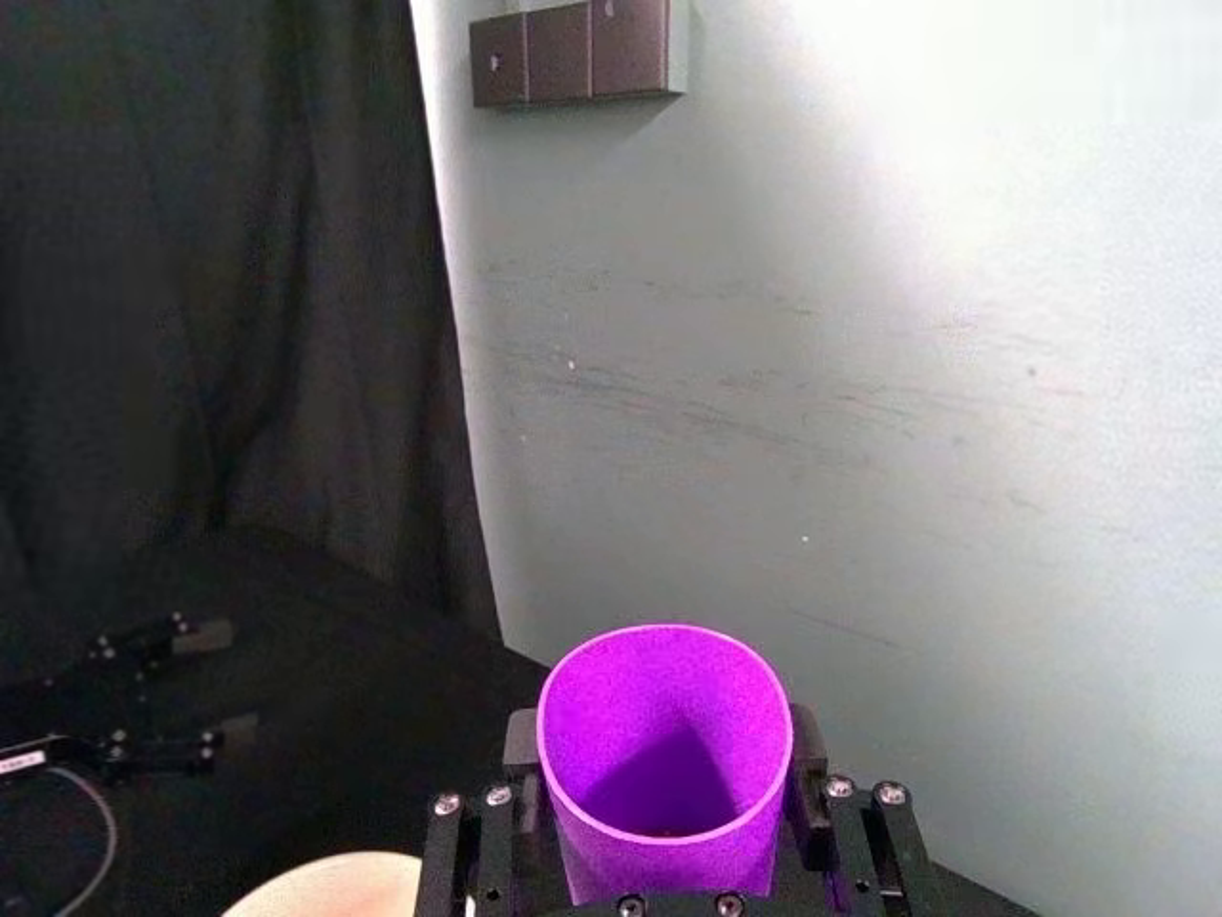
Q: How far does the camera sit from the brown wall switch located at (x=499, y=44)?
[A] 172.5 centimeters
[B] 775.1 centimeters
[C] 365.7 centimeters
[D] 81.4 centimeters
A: [D]
